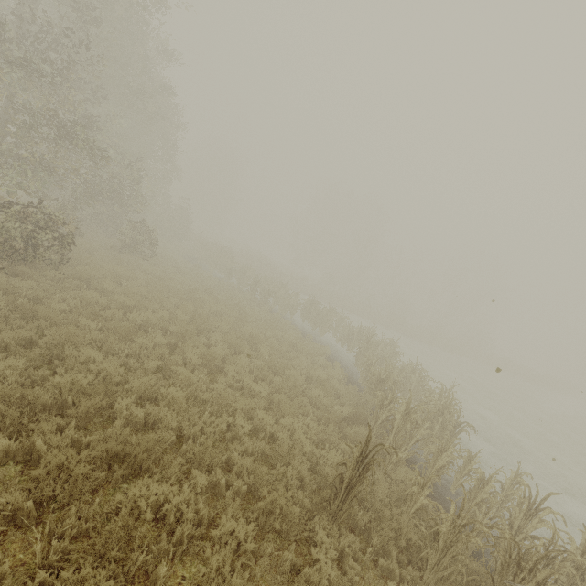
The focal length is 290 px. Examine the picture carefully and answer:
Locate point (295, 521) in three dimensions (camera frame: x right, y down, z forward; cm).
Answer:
(4, 357, 458)

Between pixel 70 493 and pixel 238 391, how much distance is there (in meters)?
4.15

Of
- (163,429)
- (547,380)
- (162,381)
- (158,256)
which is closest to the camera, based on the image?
(163,429)

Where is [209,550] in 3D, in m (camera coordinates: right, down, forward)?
(-1.01, 3.11, 3.54)

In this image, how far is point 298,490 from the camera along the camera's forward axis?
227 inches

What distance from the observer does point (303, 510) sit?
5.01m

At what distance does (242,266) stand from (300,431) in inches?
723

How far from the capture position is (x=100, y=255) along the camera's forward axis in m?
14.6

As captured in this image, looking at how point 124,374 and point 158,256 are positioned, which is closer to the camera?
point 124,374

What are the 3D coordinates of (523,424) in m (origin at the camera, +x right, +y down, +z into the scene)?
(14.71, 8.39, 18.72)

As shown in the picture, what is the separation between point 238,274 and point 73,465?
66.7 ft

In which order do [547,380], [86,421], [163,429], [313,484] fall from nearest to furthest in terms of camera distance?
1. [86,421]
2. [163,429]
3. [313,484]
4. [547,380]

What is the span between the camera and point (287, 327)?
16.0 meters

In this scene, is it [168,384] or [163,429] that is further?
[168,384]

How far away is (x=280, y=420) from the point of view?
23.3 feet

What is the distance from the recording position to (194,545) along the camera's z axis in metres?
4.09

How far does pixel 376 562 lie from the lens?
4.95 m

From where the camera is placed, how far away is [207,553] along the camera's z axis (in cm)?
355

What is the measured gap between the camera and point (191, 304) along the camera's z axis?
11836 mm

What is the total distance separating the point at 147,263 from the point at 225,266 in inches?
287

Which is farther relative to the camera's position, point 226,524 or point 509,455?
point 509,455
